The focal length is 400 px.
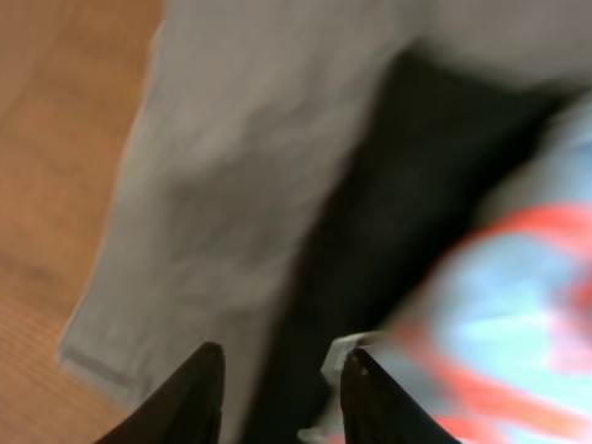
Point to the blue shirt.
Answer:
[558,307]

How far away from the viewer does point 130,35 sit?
24.8 centimetres

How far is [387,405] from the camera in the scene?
0.216 feet

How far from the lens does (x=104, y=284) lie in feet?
0.655

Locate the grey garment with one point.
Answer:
(223, 185)

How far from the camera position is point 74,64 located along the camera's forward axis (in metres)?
0.247

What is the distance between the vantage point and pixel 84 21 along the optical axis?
0.255 metres

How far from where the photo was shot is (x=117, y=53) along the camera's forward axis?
0.246 metres

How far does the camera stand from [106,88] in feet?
0.789
